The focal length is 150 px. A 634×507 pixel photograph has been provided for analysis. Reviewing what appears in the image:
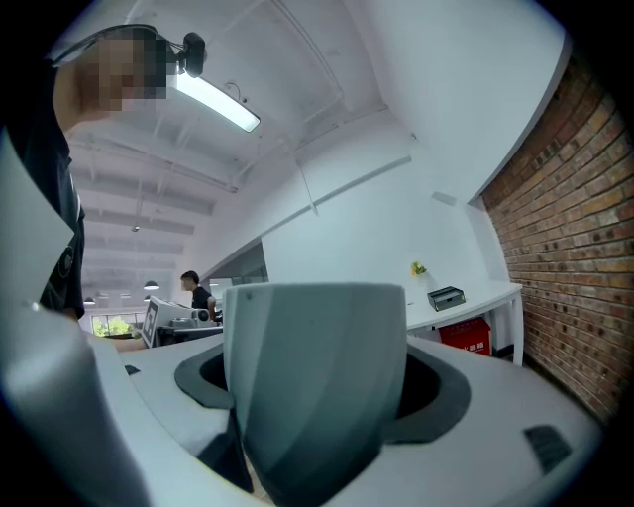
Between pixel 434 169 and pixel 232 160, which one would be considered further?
pixel 232 160

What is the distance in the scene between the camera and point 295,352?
5.4 cm

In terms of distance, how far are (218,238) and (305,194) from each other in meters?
2.375

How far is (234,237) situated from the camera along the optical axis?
2.607 m

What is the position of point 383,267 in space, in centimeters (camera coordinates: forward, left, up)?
(138.4, -64.7, -12.4)

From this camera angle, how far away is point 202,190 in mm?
2609

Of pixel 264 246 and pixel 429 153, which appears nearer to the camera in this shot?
pixel 429 153

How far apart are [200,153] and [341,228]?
8.283ft

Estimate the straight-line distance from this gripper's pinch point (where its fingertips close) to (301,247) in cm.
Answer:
179.3

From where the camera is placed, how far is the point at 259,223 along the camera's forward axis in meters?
2.257

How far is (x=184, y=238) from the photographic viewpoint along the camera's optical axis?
4.027 metres

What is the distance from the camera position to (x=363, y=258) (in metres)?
1.491

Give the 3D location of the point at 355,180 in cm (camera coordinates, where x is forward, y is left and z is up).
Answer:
(153.1, -41.7, 82.6)

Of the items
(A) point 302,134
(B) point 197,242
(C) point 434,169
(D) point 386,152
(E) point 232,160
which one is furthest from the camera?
(B) point 197,242

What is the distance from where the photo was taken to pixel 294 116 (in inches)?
61.94

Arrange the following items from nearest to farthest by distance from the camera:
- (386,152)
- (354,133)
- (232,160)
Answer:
(386,152), (354,133), (232,160)

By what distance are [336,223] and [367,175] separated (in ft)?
2.062

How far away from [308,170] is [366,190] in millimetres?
845

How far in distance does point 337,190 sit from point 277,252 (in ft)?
3.763

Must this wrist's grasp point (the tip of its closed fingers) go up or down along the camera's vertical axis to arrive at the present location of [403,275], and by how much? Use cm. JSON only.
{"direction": "down", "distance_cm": 14.1}

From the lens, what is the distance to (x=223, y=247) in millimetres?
2814

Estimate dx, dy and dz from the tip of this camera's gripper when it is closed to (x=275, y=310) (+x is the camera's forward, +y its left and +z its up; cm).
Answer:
(-5.1, 0.9, 3.1)

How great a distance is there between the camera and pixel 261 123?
1.631m

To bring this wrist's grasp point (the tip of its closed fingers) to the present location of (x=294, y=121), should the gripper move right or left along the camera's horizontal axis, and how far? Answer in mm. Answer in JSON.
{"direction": "left", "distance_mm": 307}

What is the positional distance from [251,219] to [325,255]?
151.8cm

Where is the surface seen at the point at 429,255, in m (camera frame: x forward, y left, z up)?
(1.179, -1.021, -0.008)
